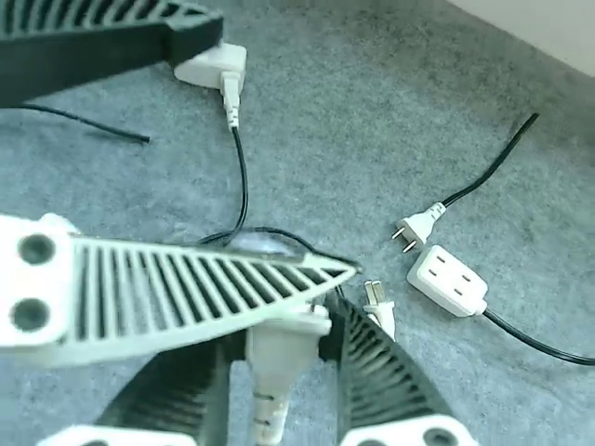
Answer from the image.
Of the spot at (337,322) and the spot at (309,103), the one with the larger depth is the spot at (309,103).
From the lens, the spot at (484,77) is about 39.7 cm away.
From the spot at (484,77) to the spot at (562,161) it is 10.5 cm.
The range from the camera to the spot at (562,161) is 38.4 cm.
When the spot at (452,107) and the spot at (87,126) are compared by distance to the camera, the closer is the spot at (87,126).
